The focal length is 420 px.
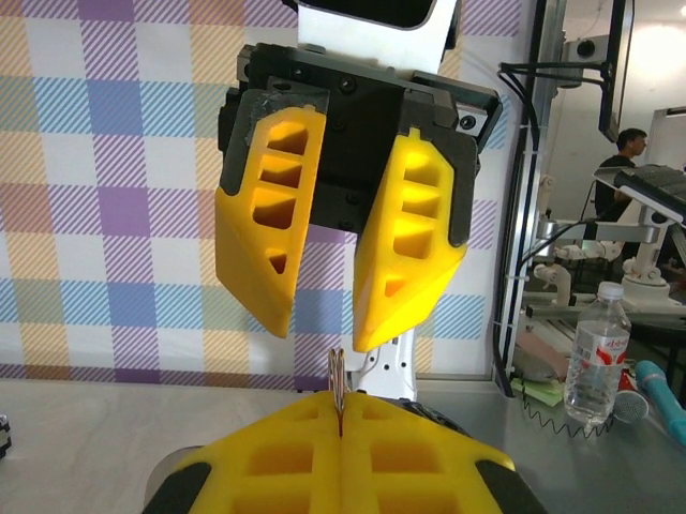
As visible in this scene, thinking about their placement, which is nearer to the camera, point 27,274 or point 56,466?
point 56,466

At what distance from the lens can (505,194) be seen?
0.73 meters

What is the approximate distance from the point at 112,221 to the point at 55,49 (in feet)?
0.94

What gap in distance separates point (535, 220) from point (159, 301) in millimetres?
690

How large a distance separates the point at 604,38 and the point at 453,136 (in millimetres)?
635

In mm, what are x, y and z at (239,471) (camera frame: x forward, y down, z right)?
(63, 32, -15)

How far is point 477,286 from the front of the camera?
77.1 cm

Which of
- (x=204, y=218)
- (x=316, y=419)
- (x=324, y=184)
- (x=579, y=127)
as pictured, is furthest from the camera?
(x=579, y=127)

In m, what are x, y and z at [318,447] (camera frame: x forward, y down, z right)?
(0.070, 0.031, -0.003)

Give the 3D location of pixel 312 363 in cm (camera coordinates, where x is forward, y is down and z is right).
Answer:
(81.1, 20.3, -4.7)

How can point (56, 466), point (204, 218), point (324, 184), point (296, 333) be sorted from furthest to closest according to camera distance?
point (296, 333) → point (204, 218) → point (56, 466) → point (324, 184)

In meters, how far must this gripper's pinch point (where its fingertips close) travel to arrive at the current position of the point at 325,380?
0.75

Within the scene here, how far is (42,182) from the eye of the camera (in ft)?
2.40

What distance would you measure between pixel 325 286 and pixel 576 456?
46.6 cm

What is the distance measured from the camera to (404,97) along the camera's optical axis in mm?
139

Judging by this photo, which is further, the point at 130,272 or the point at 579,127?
the point at 579,127

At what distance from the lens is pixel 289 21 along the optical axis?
2.178 feet

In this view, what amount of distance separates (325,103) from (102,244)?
755mm

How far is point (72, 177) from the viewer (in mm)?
730

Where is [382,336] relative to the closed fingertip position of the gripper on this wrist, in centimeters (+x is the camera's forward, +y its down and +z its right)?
(1.3, -1.5, 1.1)

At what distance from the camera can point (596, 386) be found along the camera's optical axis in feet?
2.12

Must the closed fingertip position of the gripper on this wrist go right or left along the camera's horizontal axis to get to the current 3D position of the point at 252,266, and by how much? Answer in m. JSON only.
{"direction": "left", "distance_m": 0.021}

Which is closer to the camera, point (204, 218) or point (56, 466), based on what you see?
point (56, 466)

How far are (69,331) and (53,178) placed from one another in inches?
11.44

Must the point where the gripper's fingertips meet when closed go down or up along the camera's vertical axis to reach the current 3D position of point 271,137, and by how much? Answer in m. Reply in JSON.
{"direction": "up", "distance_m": 0.070}

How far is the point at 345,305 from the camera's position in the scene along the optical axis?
0.78 m

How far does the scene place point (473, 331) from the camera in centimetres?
79.2
